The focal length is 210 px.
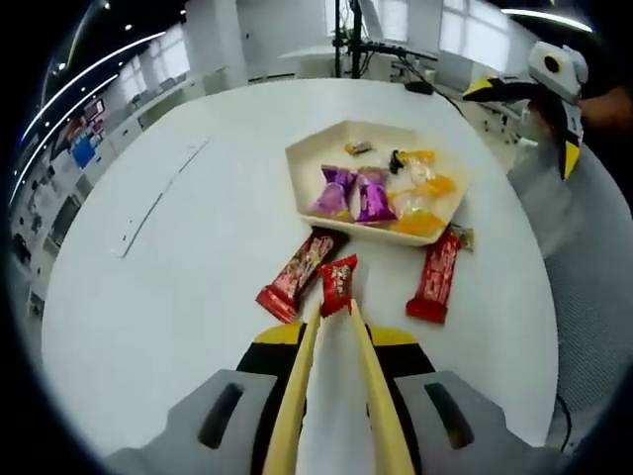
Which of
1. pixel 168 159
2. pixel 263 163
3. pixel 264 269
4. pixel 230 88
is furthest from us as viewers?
pixel 230 88

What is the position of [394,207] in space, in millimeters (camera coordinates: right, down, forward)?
(59, -26, 192)

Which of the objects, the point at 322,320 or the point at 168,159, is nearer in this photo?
the point at 322,320

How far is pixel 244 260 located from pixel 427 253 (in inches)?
6.75

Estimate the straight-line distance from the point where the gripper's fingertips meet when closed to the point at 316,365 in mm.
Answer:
50

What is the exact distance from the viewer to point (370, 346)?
7.7 cm

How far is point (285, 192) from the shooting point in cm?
24.0

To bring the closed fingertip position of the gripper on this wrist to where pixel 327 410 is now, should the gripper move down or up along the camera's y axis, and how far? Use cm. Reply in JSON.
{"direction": "down", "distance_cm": 7.8}

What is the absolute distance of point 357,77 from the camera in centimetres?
71.7

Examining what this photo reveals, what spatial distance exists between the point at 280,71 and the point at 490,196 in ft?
16.560

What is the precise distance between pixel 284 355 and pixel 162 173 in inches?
16.67

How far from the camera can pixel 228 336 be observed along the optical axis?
14.6 centimetres

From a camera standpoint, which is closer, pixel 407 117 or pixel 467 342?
pixel 467 342

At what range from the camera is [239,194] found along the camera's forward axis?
24.2 cm

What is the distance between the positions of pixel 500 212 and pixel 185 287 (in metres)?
0.391

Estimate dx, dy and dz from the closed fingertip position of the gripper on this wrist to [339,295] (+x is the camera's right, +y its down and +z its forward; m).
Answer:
(0.008, -0.008, 0.017)

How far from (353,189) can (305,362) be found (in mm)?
184

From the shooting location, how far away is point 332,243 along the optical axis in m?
0.181

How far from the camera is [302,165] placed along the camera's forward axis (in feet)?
0.823

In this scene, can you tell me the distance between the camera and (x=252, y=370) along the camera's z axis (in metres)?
0.061

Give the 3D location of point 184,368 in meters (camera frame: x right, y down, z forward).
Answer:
(-0.133, 0.121, 0.123)

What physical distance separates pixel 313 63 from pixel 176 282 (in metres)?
2.181

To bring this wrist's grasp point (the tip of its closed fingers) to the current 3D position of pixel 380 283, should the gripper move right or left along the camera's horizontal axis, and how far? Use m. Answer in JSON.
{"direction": "right", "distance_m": 0.044}

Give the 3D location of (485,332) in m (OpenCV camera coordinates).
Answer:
(0.138, 0.088, 0.136)

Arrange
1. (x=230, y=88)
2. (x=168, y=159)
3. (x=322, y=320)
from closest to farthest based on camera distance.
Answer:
(x=322, y=320) < (x=168, y=159) < (x=230, y=88)

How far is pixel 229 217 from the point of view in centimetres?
22.2

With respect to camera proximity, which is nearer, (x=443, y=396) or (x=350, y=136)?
(x=443, y=396)
